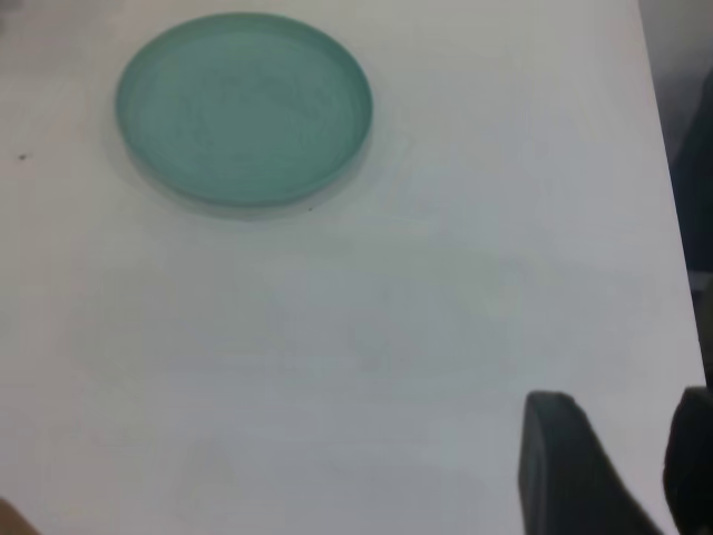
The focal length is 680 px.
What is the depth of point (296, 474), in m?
0.42
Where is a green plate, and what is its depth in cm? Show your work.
Position in the image: (243, 108)
Edges: (117, 109), (371, 109)
Span in the image = 371 − 117 = 254 px
Actual span ≈ 20.5 cm
Depth = focal length × actual span ÷ span in the image = 680 × 20.5 ÷ 254 = 54.9 cm
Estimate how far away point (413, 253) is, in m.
0.51
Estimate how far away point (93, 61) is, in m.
0.59
